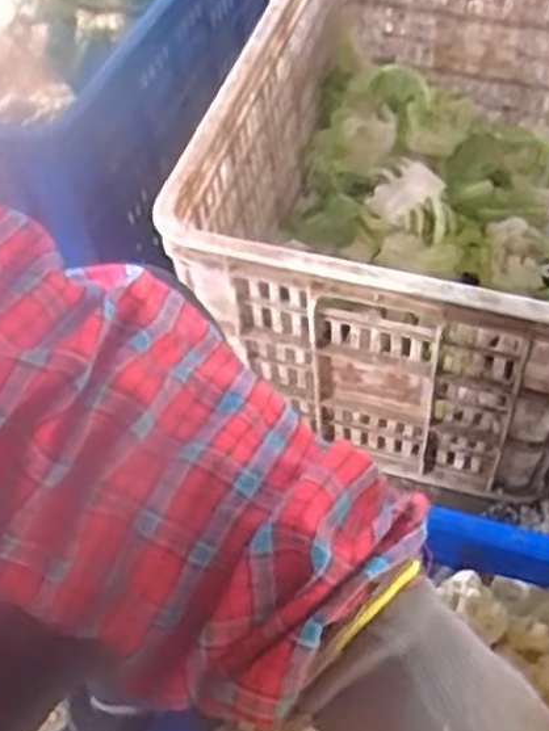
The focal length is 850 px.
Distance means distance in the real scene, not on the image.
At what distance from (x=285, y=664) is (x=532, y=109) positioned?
3.024 feet

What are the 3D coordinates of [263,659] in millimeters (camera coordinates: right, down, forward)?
(-3, 92, 279)

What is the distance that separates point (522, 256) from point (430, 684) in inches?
27.14

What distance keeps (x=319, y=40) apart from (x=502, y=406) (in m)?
0.455

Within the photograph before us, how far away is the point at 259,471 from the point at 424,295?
0.317 metres

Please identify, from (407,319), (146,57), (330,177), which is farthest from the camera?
(330,177)

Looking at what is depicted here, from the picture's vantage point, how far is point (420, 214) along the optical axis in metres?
0.870

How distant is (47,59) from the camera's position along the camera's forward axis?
864 millimetres

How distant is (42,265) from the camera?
1.033ft

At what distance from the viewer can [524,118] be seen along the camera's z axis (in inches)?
40.93

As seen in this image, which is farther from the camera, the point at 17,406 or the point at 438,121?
the point at 438,121

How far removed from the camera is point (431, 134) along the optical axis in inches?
35.95

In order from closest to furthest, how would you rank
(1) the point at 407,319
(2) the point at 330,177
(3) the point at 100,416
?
(3) the point at 100,416 → (1) the point at 407,319 → (2) the point at 330,177

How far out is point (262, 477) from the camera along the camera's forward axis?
0.991 ft

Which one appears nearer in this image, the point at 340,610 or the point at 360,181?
the point at 340,610

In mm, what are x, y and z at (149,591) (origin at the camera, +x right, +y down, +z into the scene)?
(-42, 76, 302)

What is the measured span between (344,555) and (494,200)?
0.723m

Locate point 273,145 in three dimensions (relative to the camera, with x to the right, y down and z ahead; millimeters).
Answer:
(0, -221, 835)

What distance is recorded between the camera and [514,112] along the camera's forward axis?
1037mm

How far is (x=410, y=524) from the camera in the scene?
0.293 m

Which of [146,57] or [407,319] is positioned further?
[146,57]

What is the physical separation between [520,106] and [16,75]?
0.600 meters

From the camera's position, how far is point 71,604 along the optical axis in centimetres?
31.6
